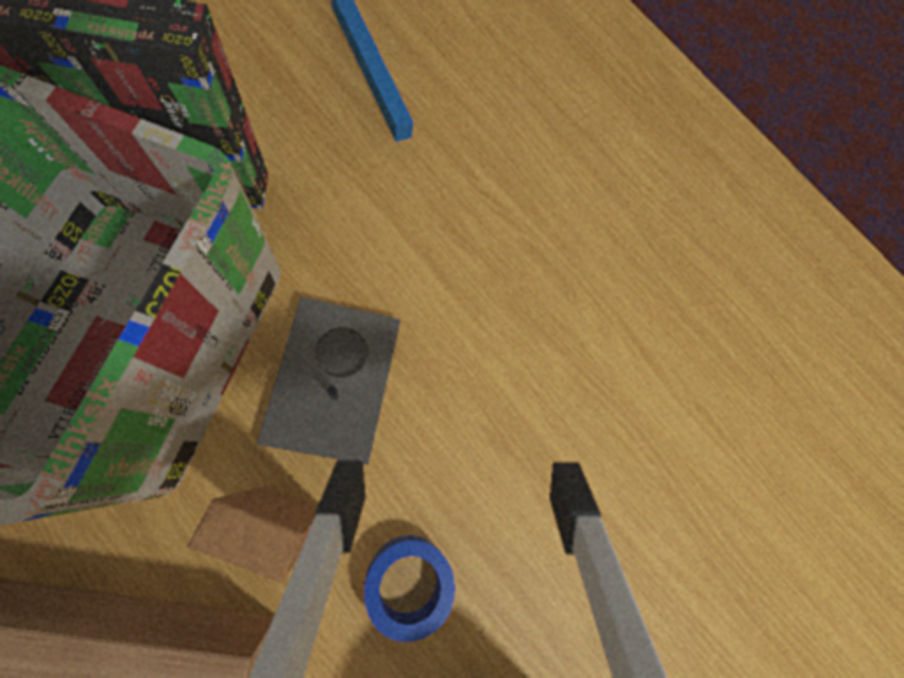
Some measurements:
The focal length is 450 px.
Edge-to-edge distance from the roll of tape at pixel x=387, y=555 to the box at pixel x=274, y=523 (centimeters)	3.4
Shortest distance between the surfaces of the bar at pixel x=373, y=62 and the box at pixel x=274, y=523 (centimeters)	24.3
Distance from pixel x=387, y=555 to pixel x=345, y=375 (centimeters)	10.2
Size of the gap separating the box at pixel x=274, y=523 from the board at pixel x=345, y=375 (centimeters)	2.1
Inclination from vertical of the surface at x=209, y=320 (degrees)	0
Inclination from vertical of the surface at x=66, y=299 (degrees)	90
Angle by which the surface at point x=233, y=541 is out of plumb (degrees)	90
